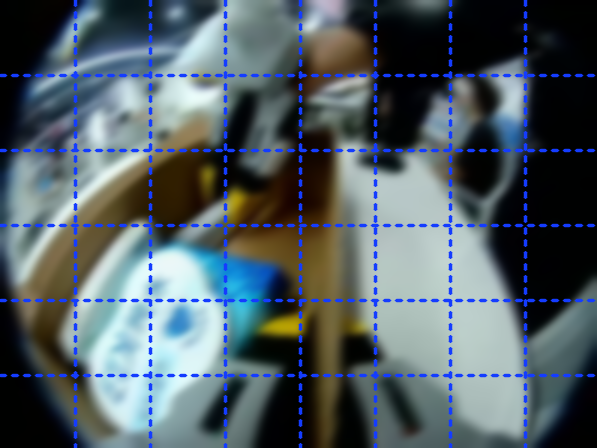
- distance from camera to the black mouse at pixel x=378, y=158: 0.342 m
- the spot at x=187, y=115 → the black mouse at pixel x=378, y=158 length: 4.508 m
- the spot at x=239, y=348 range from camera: 0.067 m
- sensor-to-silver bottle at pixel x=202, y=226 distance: 0.156 m
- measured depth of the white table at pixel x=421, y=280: 0.157 m
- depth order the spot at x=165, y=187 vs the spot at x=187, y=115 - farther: the spot at x=187, y=115
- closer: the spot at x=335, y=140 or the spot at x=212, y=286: the spot at x=212, y=286
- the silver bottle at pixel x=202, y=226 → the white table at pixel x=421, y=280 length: 0.205 m
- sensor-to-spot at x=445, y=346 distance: 0.105 m
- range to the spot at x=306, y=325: 0.090 m
